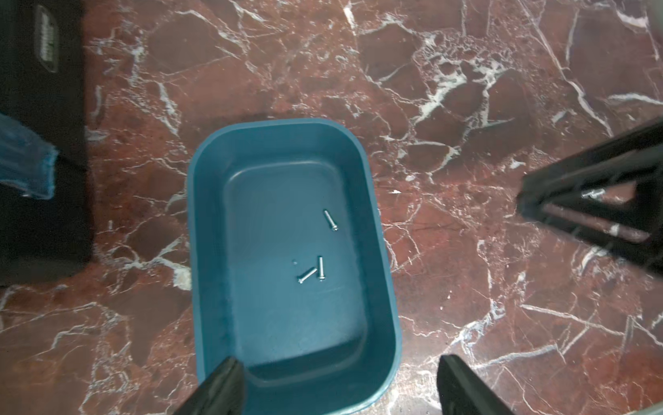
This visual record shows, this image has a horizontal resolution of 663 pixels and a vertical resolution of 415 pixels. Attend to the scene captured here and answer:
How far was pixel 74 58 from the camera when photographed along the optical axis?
0.31 meters

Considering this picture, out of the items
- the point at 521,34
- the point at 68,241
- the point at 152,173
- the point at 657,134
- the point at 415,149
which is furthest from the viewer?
the point at 521,34

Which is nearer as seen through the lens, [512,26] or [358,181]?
[358,181]

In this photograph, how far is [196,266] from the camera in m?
0.22

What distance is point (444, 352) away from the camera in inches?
11.63

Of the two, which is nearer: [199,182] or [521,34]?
[199,182]

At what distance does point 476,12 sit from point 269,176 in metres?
0.41

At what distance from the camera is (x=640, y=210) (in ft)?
0.52

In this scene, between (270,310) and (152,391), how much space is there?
0.406 ft

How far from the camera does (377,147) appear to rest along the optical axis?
34.5cm

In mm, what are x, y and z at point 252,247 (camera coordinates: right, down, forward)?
(-84, 40, 293)

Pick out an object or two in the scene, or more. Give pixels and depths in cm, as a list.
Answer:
- storage box [208,231]: 25.5 cm

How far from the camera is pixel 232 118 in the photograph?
1.082 feet

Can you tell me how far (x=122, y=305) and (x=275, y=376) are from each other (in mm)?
163

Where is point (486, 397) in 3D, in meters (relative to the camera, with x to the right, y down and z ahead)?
(0.041, 0.047, 0.070)

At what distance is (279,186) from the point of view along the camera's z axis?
31.2 centimetres

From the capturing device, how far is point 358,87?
0.36 m

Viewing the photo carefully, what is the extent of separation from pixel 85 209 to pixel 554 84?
62.7 cm
